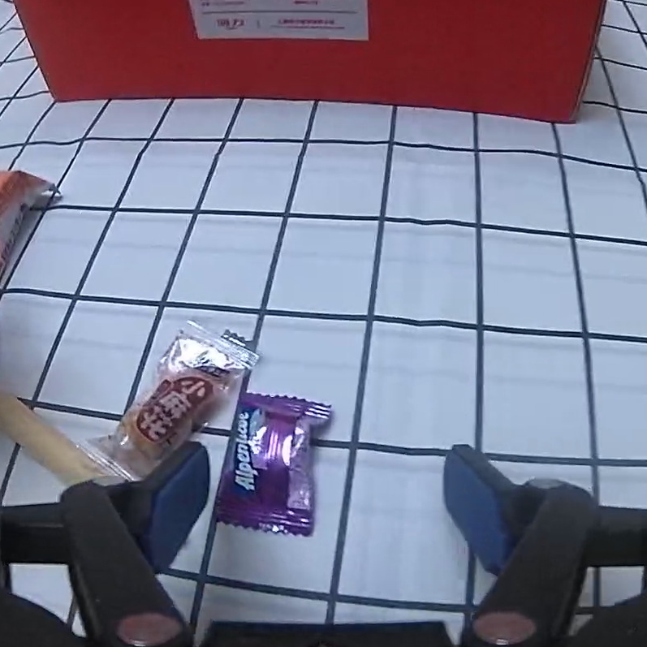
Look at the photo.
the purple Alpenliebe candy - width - 2.6 centimeters.
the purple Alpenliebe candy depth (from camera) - 16.9 centimeters.
